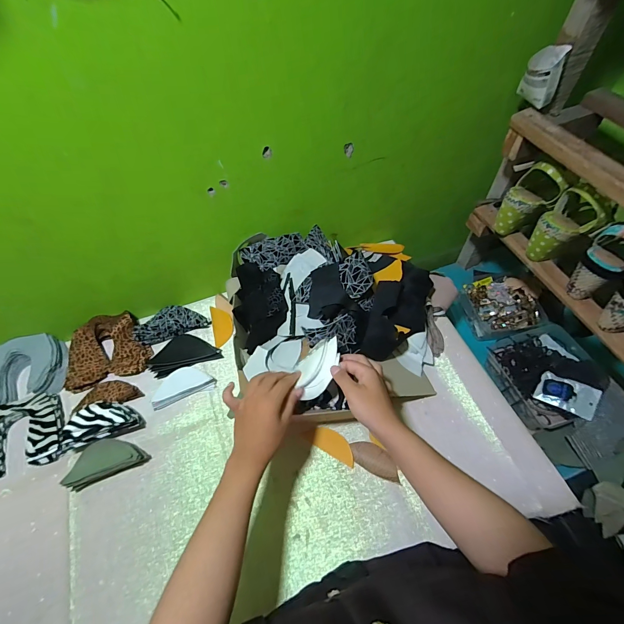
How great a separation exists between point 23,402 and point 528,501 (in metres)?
0.913

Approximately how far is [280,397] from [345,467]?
211 mm

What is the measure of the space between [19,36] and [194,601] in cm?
59.0

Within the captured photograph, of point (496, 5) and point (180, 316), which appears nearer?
point (496, 5)

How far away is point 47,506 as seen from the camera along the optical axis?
0.553 m

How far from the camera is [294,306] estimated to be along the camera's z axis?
1.986 ft

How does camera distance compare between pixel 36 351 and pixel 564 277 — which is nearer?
pixel 564 277

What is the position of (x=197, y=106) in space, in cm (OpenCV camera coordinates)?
(-15.9, -28.4, 46.1)

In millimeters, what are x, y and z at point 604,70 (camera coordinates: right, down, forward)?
(588, -485, 670)

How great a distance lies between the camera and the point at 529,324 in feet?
2.558

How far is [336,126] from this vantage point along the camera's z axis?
1.825 ft

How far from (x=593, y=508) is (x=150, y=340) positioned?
0.904 metres

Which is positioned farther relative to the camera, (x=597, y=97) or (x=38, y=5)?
(x=597, y=97)

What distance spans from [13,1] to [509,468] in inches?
34.06

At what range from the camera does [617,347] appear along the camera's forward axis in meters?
0.552

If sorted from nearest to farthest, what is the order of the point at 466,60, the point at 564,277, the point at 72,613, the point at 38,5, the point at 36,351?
1. the point at 38,5
2. the point at 72,613
3. the point at 466,60
4. the point at 564,277
5. the point at 36,351

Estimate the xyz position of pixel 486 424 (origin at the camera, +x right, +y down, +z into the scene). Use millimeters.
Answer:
(309, 199, 590)

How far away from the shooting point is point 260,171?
569 millimetres

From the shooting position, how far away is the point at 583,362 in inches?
27.49

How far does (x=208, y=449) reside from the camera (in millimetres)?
600

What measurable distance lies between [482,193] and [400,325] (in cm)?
41.7

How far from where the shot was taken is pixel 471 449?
58.1 centimetres

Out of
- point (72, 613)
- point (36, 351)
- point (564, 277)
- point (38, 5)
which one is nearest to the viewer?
point (38, 5)
